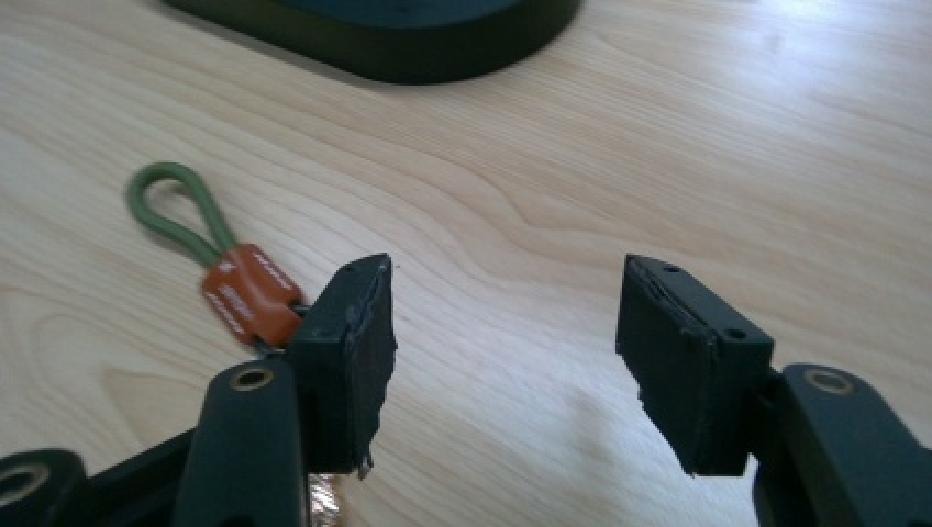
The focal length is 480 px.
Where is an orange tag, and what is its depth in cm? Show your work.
Pixel: (251, 293)
Opposite edges: (227, 324), (281, 273)
Apparent size = √((281 − 227)² + (324 − 273)²) = 74 px
Real size ≈ 2.5 cm
Distance from the camera = focal length × real size ÷ apparent size = 480 × 2.5 ÷ 74 = 16.2 cm
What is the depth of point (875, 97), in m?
0.19
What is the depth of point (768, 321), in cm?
14.9
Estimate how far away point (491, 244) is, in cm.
17.4
